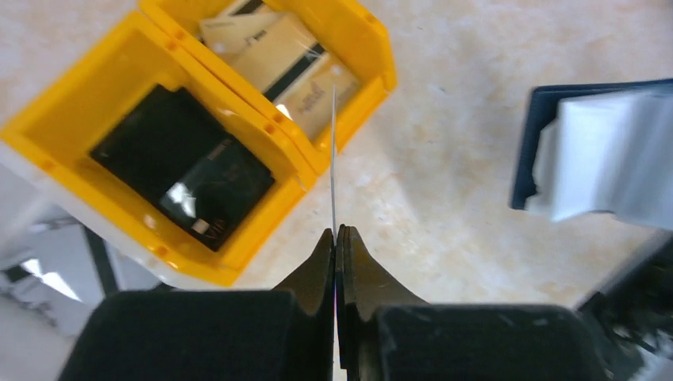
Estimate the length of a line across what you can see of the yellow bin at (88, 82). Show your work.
True size ~ 11.8 cm
Edge pixels: (107, 218), (219, 81)
Apparent size = sqrt((219 - 107)**2 + (218 - 81)**2) = 177 px
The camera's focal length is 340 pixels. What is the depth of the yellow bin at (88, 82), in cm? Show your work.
Distance = focal length * true size / apparent size = 340 * 11.8 / 177 = 22.7 cm
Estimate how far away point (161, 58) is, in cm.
26.0
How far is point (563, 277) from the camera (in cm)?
40.4
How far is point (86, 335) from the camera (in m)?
0.032
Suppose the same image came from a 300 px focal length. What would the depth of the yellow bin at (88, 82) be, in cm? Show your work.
Distance = focal length * true size / apparent size = 300 * 11.8 / 177 = 20.0 cm
